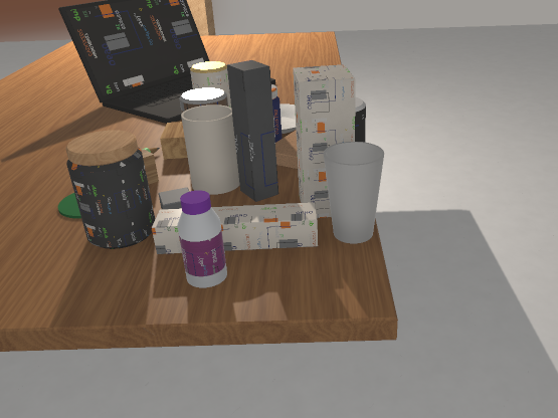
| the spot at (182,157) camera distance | 91cm |
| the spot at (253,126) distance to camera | 71cm |
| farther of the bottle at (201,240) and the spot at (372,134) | the spot at (372,134) |
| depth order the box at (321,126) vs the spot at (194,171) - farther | the spot at (194,171) |
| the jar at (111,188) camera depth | 63cm |
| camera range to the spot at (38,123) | 111cm |
